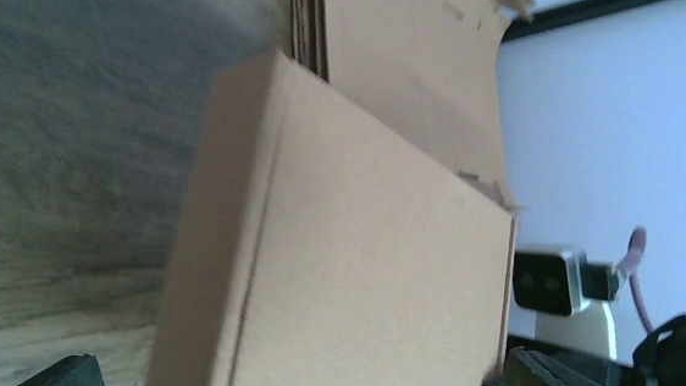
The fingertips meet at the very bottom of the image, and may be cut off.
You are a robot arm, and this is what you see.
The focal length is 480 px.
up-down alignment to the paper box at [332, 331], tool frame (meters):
0.029 down
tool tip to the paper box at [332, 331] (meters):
0.059
